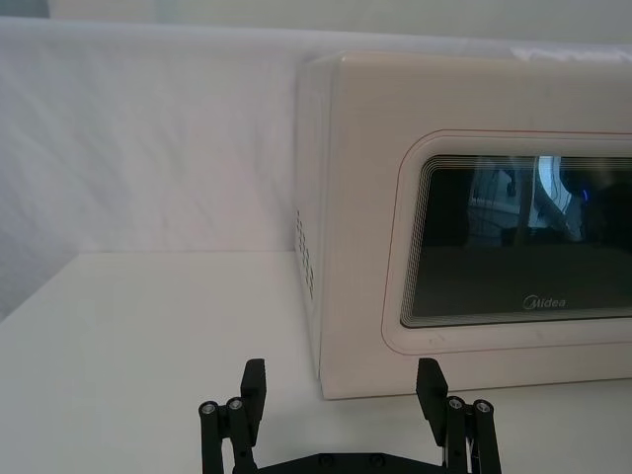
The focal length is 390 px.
Question: From this vantage point, how far off is the spot at (107, 75)? (Unit: mm)
Answer: 460 millimeters.

Question: Tell me how far into the scene the spot at (97, 41) sits, measured from the camera. (Unit: mm)
Answer: 446 millimeters.

Question: Taking the spot at (27, 438) as the closer one, how much farther is the spot at (116, 172)? (Unit: mm)
Answer: 235 millimeters.

Question: Please report the distance between the lens and the spot at (200, 155). (Unit: mm)
Answer: 510 millimeters.

Question: What's the spatial distance between the spot at (97, 41) and the spot at (27, 438)? (Unit: mm)
Answer: 409 millimeters.

Question: Tell me the distance from the camera to the spot at (612, 197). (Unit: mm)
Answer: 256 millimeters.

Question: How far is the spot at (279, 427) from me, looking through this camera? (Unit: mm)
Answer: 288 millimeters.

